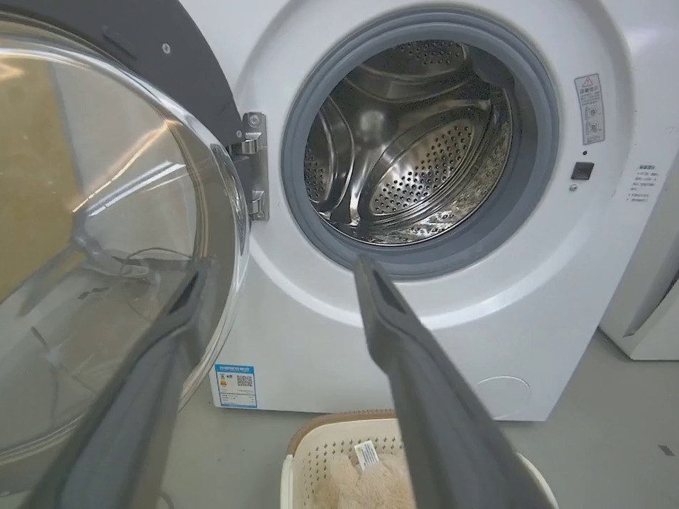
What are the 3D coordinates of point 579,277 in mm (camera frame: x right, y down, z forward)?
(327, 32, 510)

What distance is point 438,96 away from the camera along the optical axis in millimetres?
757

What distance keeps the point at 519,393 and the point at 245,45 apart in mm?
669

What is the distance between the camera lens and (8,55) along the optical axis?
0.510 feet

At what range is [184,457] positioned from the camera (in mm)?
565

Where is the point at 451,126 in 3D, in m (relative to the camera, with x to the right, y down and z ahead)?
(0.243, -0.283, 0.785)

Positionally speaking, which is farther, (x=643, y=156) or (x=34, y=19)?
(x=643, y=156)

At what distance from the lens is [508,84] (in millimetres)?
430

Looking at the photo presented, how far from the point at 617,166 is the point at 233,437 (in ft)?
2.313

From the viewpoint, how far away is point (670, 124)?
415 mm

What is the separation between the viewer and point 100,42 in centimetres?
20.7

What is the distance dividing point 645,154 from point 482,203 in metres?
0.186

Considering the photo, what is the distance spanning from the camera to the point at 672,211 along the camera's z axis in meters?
0.736

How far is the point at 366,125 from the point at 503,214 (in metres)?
0.403

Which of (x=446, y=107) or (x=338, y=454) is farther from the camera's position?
(x=446, y=107)

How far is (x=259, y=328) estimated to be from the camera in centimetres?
53.3

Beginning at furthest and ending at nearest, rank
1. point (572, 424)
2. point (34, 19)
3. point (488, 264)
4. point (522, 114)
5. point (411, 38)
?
point (572, 424), point (488, 264), point (522, 114), point (411, 38), point (34, 19)

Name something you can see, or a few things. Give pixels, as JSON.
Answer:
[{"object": "door", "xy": [20, 211]}]
